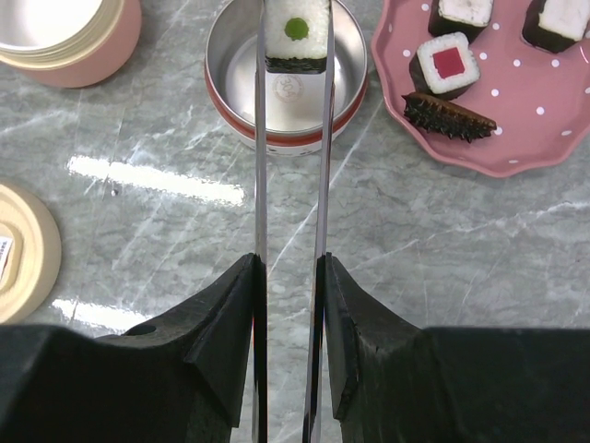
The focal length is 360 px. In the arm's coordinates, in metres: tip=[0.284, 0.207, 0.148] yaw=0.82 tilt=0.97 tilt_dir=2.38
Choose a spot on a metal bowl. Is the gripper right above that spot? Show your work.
Metal bowl: at (293, 96)
Going straight down, the gripper lands at: (293, 259)
Error right in the image ≈ 0.000 m
Error up in the image ≈ 0.131 m
Image right, in the arm's axes = (cos(yaw), sin(yaw)) = (cos(0.82), sin(0.82)) = (0.682, 0.731)
Image up, in the arm's axes = (-sin(yaw), cos(yaw)) = (-0.731, 0.682)
Move = error right × image right + error up × image up = 0.000 × (0.682, 0.731) + 0.131 × (-0.731, 0.682) = (-0.096, 0.089) m
Goal = tip + move = (0.284, 0.207) + (-0.096, 0.089) = (0.188, 0.296) m
Distance to move = √((-0.096)² + 0.089²) = 0.131 m
Lined up (within 0.02 m)? 0.131 ≥ 0.02, so no
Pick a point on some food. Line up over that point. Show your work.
Food: at (296, 23)
Going straight down, the gripper lands at: (293, 259)
Error right in the image ≈ 0.002 m
Error up in the image ≈ 0.126 m
Image right, in the arm's axes = (cos(yaw), sin(yaw)) = (cos(0.82), sin(0.82)) = (0.682, 0.731)
Image up, in the arm's axes = (-sin(yaw), cos(yaw)) = (-0.731, 0.682)
Move = error right × image right + error up × image up = 0.002 × (0.682, 0.731) + 0.126 × (-0.731, 0.682) = (-0.091, 0.087) m
Goal = tip + move = (0.284, 0.207) + (-0.091, 0.087) = (0.193, 0.294) m
Distance to move = √((-0.091)² + 0.087²) = 0.126 m
Lined up before moving (within 0.02 m)? 0.126 ≥ 0.02, so no
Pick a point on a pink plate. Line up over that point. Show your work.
Pink plate: at (531, 89)
Going straight down, the gripper lands at: (293, 259)
Error right in the image ≈ 0.197 m
Error up in the image ≈ 0.142 m
Image right, in the arm's axes = (cos(yaw), sin(yaw)) = (cos(0.82), sin(0.82)) = (0.682, 0.731)
Image up, in the arm's axes = (-sin(yaw), cos(yaw)) = (-0.731, 0.682)
Move = error right × image right + error up × image up = 0.197 × (0.682, 0.731) + 0.142 × (-0.731, 0.682) = (0.031, 0.241) m
Goal = tip + move = (0.284, 0.207) + (0.031, 0.241) = (0.315, 0.448) m
Distance to move = √(0.031² + 0.241²) = 0.243 m
Lined up before moving (within 0.02 m)? 0.243 ≥ 0.02, so no
